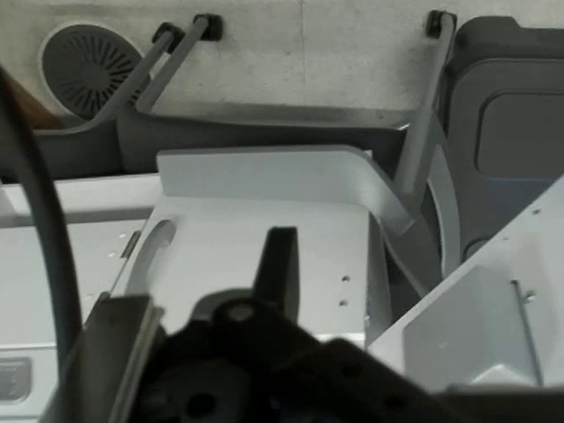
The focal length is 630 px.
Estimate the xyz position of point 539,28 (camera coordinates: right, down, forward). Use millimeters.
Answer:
(496, -353, 1147)

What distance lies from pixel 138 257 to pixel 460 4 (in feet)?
2.716

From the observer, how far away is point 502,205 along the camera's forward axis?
3.417ft

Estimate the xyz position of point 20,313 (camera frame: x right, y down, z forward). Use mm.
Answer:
(-248, 97, 643)

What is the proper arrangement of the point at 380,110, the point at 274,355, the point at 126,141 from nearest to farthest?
the point at 274,355, the point at 126,141, the point at 380,110

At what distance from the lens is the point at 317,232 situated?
648 millimetres

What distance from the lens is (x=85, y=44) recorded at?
4.241 ft

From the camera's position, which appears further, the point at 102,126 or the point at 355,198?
the point at 102,126

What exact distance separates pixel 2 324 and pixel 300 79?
2.709 ft

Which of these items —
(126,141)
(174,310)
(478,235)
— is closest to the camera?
(174,310)

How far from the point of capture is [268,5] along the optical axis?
3.969 ft

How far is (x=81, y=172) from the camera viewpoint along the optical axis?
885 mm

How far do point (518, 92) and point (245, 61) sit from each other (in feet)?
1.924

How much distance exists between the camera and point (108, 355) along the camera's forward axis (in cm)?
10.6

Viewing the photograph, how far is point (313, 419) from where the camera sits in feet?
0.300

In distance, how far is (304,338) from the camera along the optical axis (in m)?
0.107

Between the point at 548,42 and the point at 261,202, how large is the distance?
56.8 centimetres

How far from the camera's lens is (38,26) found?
4.278 feet

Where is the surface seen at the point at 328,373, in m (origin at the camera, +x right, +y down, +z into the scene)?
(0.007, 0.023, 0.091)

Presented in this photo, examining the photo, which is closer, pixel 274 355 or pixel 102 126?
pixel 274 355

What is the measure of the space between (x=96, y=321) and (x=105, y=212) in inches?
26.83

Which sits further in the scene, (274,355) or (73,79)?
(73,79)

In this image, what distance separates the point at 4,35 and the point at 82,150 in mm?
591
